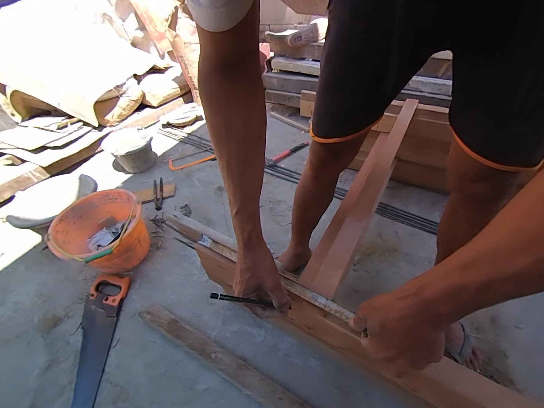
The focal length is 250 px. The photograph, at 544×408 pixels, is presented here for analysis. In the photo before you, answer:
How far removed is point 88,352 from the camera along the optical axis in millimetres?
734

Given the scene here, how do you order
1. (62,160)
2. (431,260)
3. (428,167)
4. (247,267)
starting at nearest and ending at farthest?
1. (247,267)
2. (431,260)
3. (428,167)
4. (62,160)

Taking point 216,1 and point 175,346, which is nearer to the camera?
point 216,1

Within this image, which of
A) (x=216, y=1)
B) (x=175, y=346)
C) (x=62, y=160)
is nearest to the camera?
(x=216, y=1)

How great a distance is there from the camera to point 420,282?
0.937 feet

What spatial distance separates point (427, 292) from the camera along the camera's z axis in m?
0.272

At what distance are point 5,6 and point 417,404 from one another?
2.523 meters

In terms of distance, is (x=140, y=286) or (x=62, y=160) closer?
(x=140, y=286)

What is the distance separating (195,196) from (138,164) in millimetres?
379

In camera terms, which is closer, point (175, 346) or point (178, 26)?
point (175, 346)

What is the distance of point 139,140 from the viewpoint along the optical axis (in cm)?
132.0

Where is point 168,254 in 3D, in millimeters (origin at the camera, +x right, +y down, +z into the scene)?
(-409, 197, 964)

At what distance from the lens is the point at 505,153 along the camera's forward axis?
436 mm

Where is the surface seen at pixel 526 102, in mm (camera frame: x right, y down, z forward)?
(427, -171, 413)

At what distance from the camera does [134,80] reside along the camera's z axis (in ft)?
5.168

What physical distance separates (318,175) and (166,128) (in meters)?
1.374

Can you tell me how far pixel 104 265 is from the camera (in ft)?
2.773

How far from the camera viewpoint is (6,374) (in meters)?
0.696

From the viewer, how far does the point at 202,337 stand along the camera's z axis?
742mm

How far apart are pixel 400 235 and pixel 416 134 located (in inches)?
15.36

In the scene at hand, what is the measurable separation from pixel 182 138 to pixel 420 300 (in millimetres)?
1613

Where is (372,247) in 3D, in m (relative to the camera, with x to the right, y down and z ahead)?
(0.385, 0.167, 0.945)

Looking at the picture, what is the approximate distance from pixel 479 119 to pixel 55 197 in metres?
1.534
